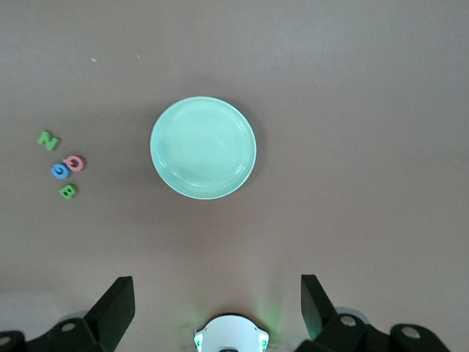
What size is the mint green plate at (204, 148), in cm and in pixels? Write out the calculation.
Actual span ≈ 19.8 cm
Opposite edges: (150, 148), (256, 148)
Apparent span = 256 - 150 = 106 px
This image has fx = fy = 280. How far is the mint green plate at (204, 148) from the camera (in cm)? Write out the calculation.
Depth = focal length * actual span / apparent span = 280 * 19.8 / 106 = 52.3 cm
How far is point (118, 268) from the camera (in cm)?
65.9
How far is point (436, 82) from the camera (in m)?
0.503
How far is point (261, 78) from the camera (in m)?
0.508
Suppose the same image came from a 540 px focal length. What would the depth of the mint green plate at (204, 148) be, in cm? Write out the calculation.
Depth = focal length * actual span / apparent span = 540 * 19.8 / 106 = 100.9 cm
